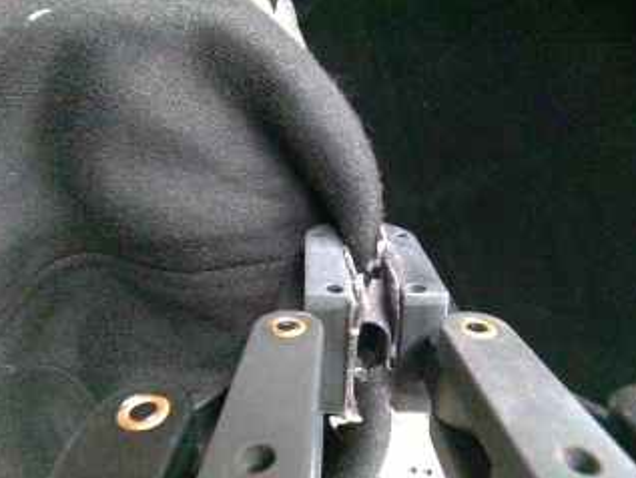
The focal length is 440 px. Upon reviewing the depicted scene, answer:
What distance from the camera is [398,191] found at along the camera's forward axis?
133.1 cm

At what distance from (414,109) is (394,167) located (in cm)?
17.8

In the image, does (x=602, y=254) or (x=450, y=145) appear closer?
(x=602, y=254)

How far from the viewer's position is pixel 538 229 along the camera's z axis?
42.37 inches

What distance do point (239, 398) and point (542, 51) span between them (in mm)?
1196

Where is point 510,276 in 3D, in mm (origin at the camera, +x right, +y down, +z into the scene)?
(506, 97, 1140)

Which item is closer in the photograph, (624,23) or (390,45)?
(624,23)

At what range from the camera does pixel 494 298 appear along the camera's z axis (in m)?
1.175

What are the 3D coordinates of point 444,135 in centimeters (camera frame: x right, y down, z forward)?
(35.0, -28.7, 120.6)

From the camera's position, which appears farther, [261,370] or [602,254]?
[602,254]

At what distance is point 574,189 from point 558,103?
20.6 cm

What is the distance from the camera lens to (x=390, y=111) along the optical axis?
1309 millimetres

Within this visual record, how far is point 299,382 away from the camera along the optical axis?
0.061m

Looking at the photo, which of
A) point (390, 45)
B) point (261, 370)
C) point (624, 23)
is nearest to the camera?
point (261, 370)

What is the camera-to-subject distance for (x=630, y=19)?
904mm

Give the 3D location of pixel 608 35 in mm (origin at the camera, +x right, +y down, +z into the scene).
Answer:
(628, -440, 931)

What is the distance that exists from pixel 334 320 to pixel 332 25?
4.901 ft

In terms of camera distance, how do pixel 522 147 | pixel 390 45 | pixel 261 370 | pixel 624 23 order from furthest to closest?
pixel 390 45 > pixel 522 147 > pixel 624 23 > pixel 261 370

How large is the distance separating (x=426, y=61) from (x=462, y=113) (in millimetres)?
185

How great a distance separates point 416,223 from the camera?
1.304 meters

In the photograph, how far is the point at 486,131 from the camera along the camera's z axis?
1.131m

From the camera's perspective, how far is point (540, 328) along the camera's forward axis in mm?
1109

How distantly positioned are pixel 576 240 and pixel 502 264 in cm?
18.7
